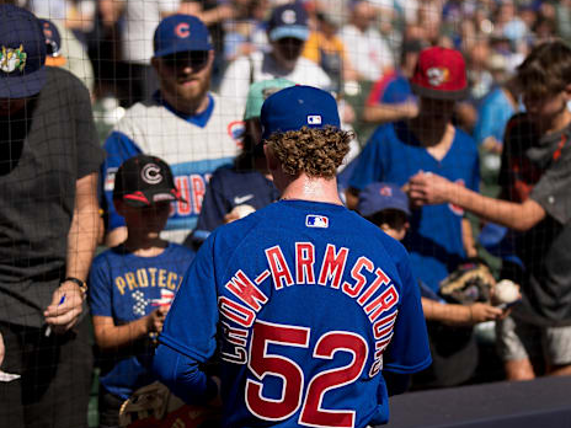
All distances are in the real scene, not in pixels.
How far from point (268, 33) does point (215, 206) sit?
207cm

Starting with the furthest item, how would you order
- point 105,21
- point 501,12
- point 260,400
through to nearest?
1. point 501,12
2. point 105,21
3. point 260,400

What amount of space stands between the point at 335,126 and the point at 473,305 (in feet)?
6.10

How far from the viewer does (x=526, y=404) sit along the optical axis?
12.0ft

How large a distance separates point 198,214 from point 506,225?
4.50 ft

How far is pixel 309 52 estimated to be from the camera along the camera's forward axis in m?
7.50

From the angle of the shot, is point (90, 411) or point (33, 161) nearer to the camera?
point (33, 161)

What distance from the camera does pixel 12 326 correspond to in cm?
366

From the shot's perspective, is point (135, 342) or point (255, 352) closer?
point (255, 352)

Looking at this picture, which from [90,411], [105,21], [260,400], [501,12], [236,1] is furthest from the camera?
[501,12]

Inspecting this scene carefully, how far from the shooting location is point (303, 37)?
562cm

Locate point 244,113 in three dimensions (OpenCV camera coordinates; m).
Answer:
(-0.18, -0.44, 4.25)

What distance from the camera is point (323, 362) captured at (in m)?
2.39

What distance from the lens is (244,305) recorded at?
2.40 metres

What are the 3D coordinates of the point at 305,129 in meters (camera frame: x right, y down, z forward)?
(0.05, -0.21, 2.41)

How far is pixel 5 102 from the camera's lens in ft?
11.6

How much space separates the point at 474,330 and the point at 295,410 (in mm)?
2318

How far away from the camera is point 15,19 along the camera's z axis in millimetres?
3524

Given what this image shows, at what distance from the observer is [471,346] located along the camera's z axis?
4.44m

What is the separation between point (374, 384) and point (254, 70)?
3.50m

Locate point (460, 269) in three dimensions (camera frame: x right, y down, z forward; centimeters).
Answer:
(77, 25, 424)

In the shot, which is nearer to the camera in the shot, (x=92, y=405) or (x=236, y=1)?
(x=92, y=405)

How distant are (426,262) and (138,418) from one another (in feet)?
5.87
